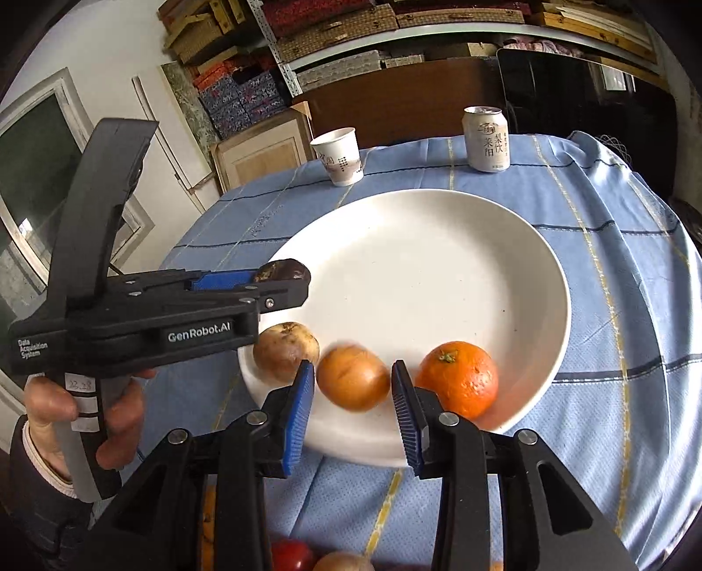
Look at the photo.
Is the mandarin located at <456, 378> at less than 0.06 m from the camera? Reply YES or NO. NO
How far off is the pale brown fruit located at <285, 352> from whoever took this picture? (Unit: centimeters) 16.5
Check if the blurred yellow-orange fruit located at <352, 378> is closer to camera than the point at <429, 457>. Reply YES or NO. NO
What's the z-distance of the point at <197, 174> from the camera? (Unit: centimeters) 125.0
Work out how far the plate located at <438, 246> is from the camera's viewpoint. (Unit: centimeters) 24.3
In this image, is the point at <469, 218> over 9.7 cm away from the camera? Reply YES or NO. YES
